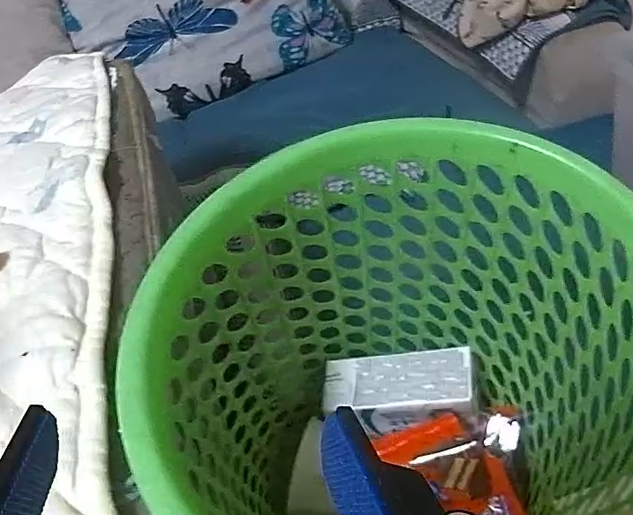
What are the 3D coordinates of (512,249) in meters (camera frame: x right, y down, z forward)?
(0.125, -0.006, 0.329)

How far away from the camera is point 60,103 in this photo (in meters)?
0.455

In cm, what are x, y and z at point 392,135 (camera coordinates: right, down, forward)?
(4.5, -6.9, 30.6)

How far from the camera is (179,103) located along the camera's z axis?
1.081m

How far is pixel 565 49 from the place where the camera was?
0.750 meters

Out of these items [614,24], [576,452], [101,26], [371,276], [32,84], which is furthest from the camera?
[101,26]

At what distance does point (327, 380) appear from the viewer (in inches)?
15.14

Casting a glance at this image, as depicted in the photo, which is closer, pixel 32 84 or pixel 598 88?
pixel 32 84

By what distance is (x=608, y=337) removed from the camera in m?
0.277

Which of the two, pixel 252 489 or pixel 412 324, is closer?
pixel 252 489

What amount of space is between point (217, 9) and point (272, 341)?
92.3 cm

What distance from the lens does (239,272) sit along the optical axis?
0.290 meters

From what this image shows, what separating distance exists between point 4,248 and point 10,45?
92.1cm

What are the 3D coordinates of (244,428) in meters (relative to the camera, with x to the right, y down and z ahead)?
(-0.041, 0.104, 0.320)

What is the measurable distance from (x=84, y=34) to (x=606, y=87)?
3.351ft

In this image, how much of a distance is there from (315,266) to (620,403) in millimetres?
203

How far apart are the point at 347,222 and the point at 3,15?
1.034 m

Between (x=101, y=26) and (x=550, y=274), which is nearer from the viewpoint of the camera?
(x=550, y=274)

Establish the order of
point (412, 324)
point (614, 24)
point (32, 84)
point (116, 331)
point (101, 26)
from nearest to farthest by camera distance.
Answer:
1. point (116, 331)
2. point (412, 324)
3. point (32, 84)
4. point (614, 24)
5. point (101, 26)

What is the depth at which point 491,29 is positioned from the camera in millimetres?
801

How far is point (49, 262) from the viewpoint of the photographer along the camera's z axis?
286mm

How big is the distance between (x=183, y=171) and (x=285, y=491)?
0.673 metres

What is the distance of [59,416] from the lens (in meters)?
0.207
